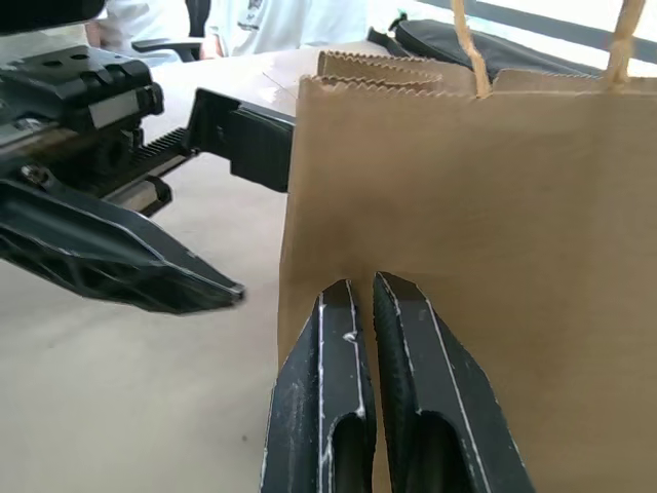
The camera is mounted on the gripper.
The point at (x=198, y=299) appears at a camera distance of 9.9 centimetres.
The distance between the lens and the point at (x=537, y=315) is 9.8 centimetres.
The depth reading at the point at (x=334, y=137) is 9.6 centimetres.
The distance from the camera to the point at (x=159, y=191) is 15.5 centimetres.
